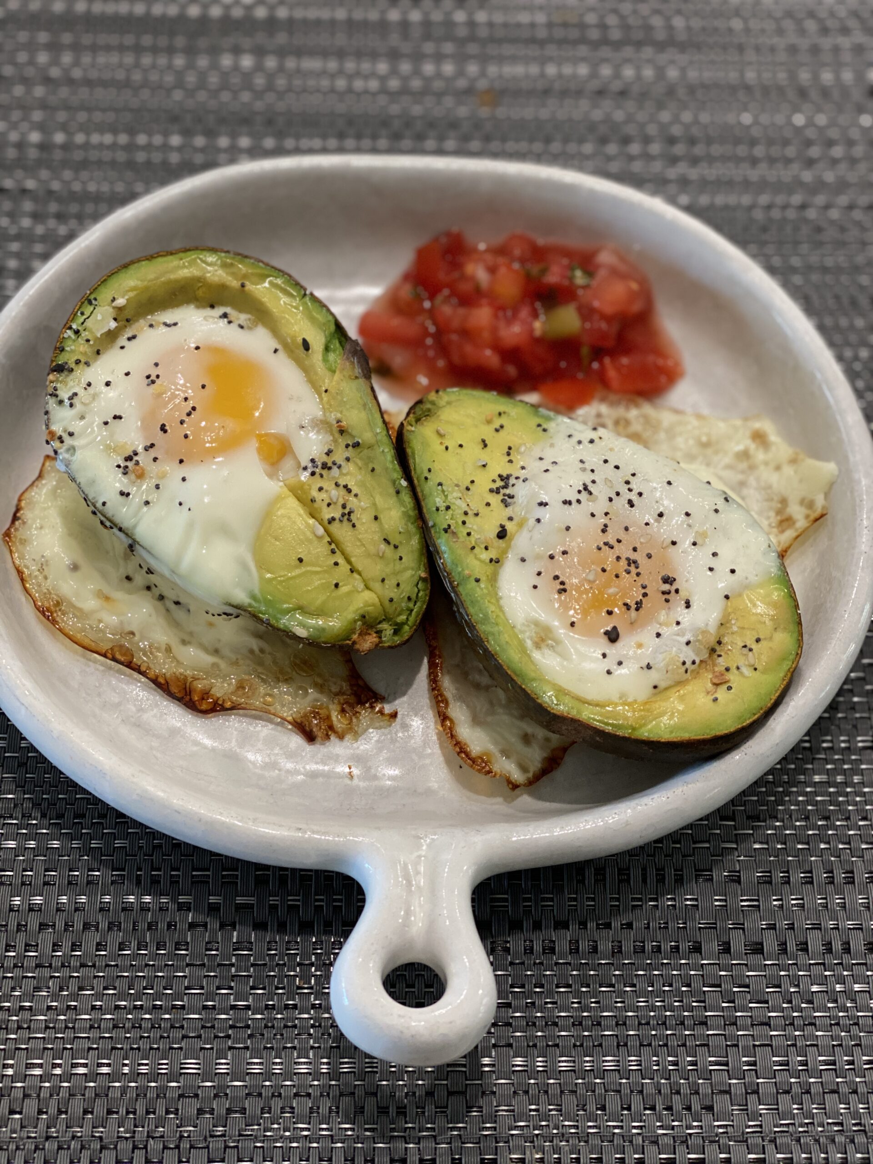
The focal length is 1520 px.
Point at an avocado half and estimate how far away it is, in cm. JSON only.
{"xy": [499, 644], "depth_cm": 32.2}
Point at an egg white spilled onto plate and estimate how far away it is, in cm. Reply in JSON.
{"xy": [176, 625], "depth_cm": 34.7}
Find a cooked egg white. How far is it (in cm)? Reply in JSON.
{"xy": [192, 441], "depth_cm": 33.0}
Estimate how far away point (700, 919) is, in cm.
34.5
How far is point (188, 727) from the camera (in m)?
0.34
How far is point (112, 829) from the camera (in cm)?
34.6
